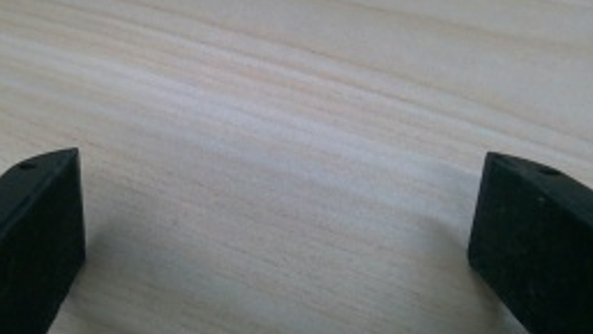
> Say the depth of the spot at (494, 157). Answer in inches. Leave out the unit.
3.4
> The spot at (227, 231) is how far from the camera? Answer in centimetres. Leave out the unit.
10.3
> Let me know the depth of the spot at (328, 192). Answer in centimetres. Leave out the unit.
11.0
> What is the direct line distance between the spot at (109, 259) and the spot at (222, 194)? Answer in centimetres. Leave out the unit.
2.7
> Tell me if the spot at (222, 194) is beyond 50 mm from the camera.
yes
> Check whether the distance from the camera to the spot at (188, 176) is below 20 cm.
yes
